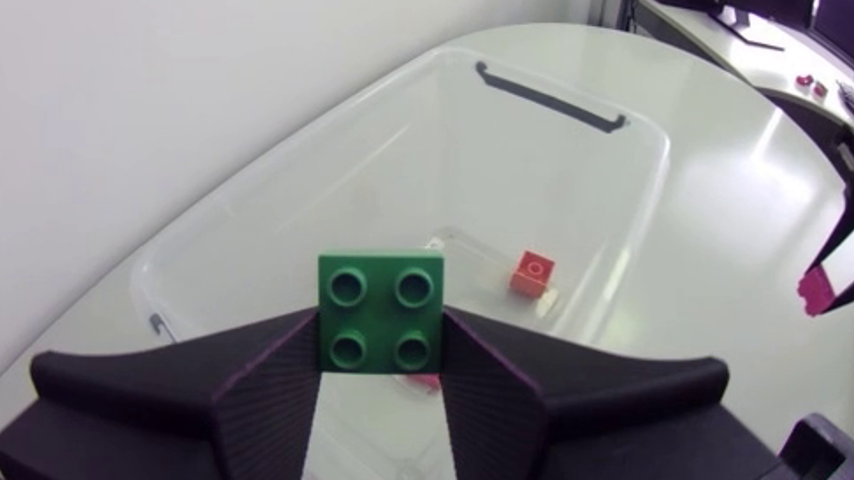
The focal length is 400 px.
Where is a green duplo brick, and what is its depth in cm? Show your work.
Pixel: (382, 310)
Endpoints: (318, 311), (441, 311)
Apparent span = 441 − 318 = 123 px
Real span ≈ 3.2 cm
Distance from the camera = focal length × real span ÷ apparent span = 400 × 3.2 ÷ 123 = 10.4 cm
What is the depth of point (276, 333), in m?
0.075
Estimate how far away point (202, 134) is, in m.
0.442
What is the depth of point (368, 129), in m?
0.263
